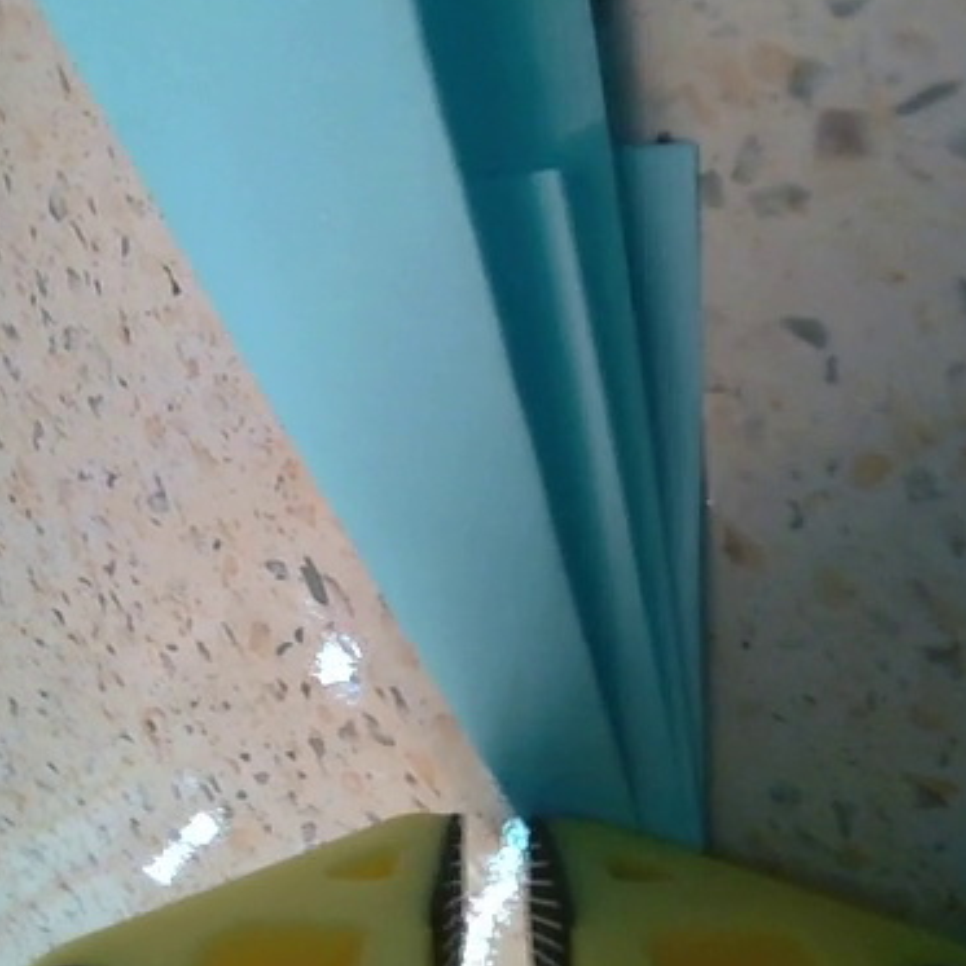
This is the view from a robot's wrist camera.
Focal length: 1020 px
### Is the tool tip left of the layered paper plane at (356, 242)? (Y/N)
N.

